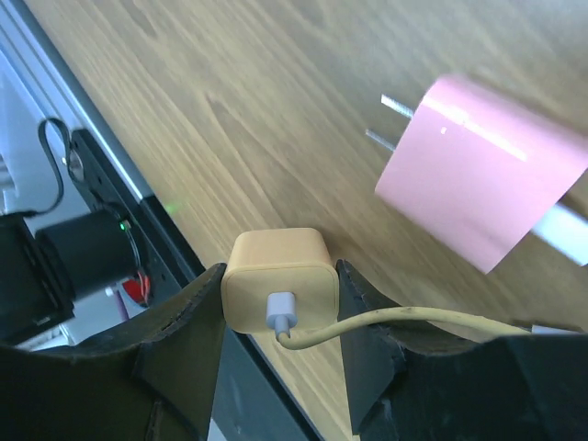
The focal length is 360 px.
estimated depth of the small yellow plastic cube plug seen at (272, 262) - 132 millimeters
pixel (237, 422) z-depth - 329 millimeters
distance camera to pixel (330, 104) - 148 millimeters
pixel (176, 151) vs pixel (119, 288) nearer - pixel (176, 151)
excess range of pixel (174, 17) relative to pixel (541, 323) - 73 millimeters
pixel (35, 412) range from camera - 42 millimeters
